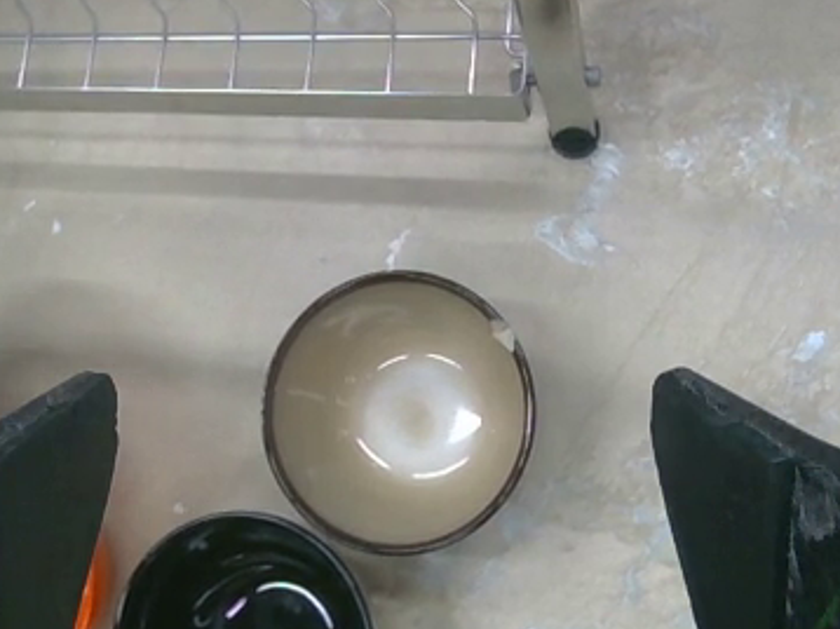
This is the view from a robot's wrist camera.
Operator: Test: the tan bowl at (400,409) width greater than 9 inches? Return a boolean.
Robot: False
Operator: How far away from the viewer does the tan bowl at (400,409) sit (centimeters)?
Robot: 41.7 centimeters.
